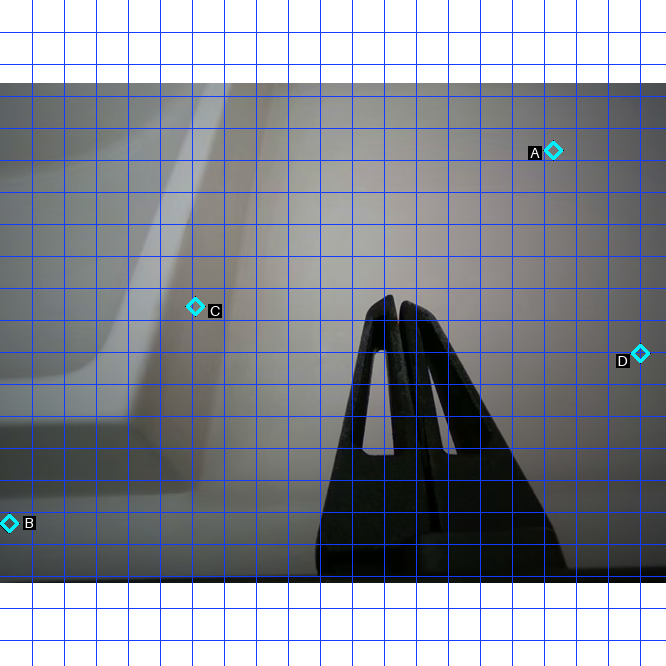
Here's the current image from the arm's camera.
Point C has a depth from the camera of 7.9 inches.
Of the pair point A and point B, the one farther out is point A.
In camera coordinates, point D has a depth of 8.6 inches.
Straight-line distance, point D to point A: 7.3 inches.
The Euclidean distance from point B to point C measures 4.8 inches.
